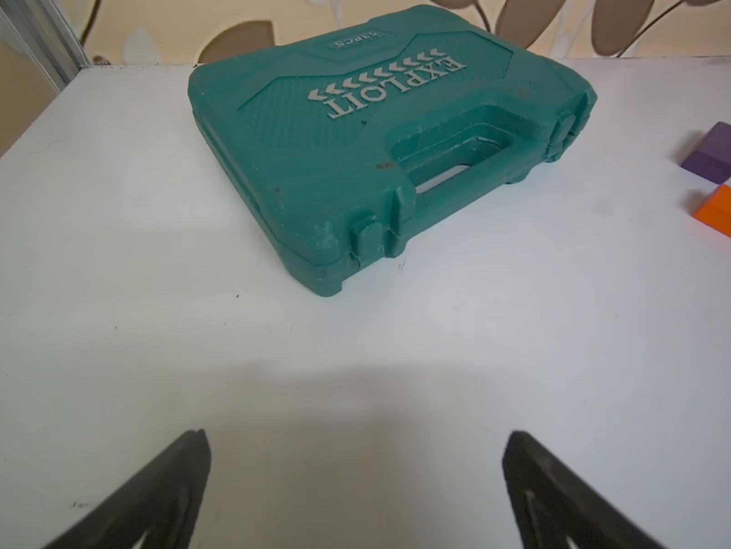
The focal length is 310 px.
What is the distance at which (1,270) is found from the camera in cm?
18.7

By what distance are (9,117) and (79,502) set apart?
13.96 inches

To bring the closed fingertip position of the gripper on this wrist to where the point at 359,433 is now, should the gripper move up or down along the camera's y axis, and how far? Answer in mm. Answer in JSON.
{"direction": "down", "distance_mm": 20}

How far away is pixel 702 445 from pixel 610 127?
10.06 inches

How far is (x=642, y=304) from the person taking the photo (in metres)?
0.185

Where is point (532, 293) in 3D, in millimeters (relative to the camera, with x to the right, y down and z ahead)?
(100, 11, 187)

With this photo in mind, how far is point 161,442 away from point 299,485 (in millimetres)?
67

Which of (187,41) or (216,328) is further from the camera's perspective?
(187,41)

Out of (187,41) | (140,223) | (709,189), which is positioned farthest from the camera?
(187,41)

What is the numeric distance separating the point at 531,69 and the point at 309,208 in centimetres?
19.9

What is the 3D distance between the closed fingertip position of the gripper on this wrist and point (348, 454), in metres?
0.051

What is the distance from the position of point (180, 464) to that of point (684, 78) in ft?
1.759

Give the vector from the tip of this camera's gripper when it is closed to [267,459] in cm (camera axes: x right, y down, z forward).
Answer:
(-4.2, 2.8, 4.1)

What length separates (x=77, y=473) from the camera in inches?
5.15

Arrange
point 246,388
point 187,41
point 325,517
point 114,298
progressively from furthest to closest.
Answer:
point 187,41
point 114,298
point 246,388
point 325,517

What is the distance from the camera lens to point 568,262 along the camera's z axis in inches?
7.89

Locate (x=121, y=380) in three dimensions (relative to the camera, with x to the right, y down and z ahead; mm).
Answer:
(-125, 51, 152)

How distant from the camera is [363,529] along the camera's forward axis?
0.408 feet

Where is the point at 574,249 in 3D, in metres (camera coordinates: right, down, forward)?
(0.138, -0.015, 0.207)

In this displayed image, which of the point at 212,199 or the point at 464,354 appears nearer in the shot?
the point at 464,354

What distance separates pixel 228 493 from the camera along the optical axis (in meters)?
0.129

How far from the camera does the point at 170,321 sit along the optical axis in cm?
17.1

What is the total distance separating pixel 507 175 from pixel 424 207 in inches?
2.83

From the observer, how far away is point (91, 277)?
18.5 centimetres

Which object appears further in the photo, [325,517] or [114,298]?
[114,298]

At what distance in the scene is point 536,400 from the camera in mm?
154

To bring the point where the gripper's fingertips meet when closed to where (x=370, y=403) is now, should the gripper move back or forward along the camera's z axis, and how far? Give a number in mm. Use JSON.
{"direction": "forward", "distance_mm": 55}
